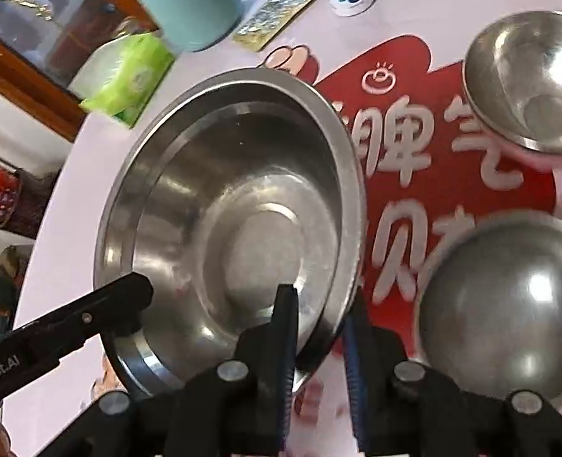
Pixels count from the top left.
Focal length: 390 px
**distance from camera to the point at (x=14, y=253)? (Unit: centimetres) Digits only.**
143

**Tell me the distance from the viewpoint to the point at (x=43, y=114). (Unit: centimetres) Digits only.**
112

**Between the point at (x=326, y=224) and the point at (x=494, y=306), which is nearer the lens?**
point at (x=326, y=224)

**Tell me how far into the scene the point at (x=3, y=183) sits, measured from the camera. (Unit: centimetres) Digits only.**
119

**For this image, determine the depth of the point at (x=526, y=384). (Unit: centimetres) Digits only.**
16

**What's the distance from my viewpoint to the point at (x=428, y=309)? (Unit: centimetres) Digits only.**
20

